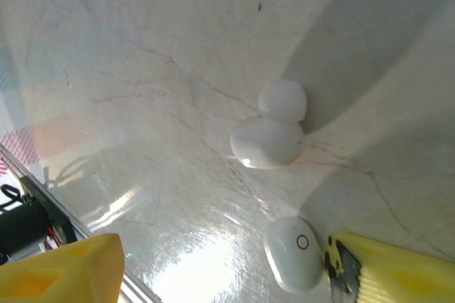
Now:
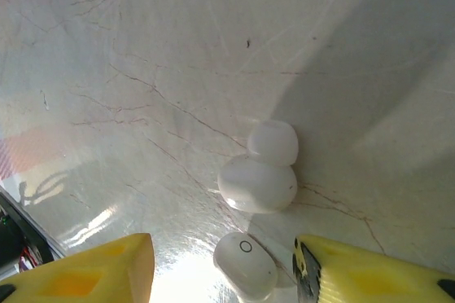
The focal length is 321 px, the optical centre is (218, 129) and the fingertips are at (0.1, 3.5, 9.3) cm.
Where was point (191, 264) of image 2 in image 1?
[207, 232]
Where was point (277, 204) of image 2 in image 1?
[285, 159]
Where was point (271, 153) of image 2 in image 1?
[280, 109]
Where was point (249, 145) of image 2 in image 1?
[260, 104]
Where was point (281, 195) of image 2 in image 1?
[289, 151]
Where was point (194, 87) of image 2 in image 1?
[209, 55]
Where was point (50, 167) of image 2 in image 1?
[74, 148]
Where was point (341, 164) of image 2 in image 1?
[347, 120]
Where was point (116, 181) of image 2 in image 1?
[135, 155]
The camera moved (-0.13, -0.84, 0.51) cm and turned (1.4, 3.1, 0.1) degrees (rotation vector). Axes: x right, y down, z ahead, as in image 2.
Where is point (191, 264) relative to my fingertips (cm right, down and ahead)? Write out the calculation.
In image 1: (207, 232)
Lens distortion: small
With the camera's turn undone = (207, 232) rotated by (-1.4, -3.1, -0.1) degrees = (190, 241)
Disparity in y = 241 − 264 = -23 px
Pixels from centre = 241 − 129 = 112 px
Depth = (focal length × move down − pixels from centre × move ahead) / disparity = (321 × (-0.84) − 112 × 0.51) / (-23) = (-269.64 − 57.12) / (-23) = -326.76 / (-23) = 14.2 cm
Right of the camera = (x − centre x) × depth / focal length = (191 − 218) × 14.2 / 321 = -1.2 cm
Down from the camera = (y − centre y) × depth / focal length = (264 − 129) × 14.2 / 321 = 6.0 cm
From the fingertips = (right, down, depth) − fingertips = (-1.2, 6.0, 14.2) − (0.1, 3.5, 9.3) = (-1.3, 2.5, 4.9) cm
If I closed now, would that point be between the fingertips? no
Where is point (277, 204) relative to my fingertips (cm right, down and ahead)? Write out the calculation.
In image 1: (285, 159)
Lens distortion: small
With the camera's turn undone = (285, 159) rotated by (-1.4, -3.1, -0.1) degrees = (267, 167)
Disparity in y = 167 − 204 = -37 px
Pixels from centre = 167 − 129 = 38 px
Depth = (focal length × move down − pixels from centre × move ahead) / disparity = (321 × (-0.84) − 38 × 0.51) / (-37) = (-269.64 − 19.38) / (-37) = -289.02 / (-37) = 7.8 cm
Right of the camera = (x − centre x) × depth / focal length = (277 − 218) × 7.8 / 321 = 1.4 cm
Down from the camera = (y − centre y) × depth / focal length = (204 − 129) × 7.8 / 321 = 1.8 cm
From the fingertips = (right, down, depth) − fingertips = (1.4, 1.8, 7.8) − (0.1, 3.5, 9.3) = (1.3, -1.7, -1.5) cm
If I closed now, would that point be between the fingertips? no
